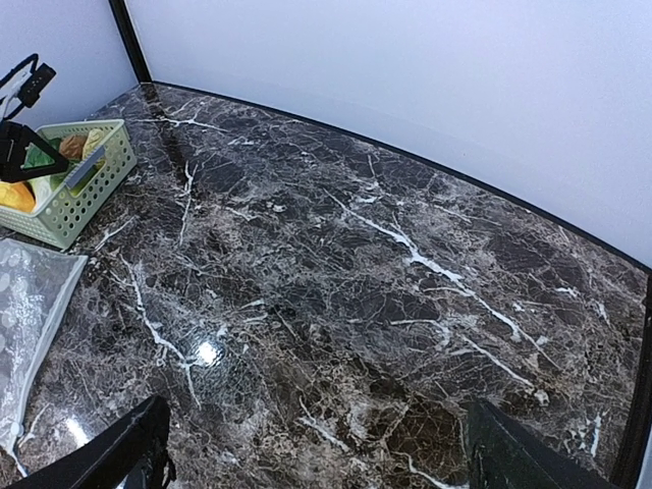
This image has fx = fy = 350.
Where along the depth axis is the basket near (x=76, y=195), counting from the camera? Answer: 0.406 m
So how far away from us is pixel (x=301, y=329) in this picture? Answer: 0.315 m
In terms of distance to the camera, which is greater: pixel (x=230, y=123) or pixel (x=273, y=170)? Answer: pixel (x=230, y=123)
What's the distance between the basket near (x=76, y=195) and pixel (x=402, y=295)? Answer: 0.442 m
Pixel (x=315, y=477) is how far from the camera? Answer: 0.231 m
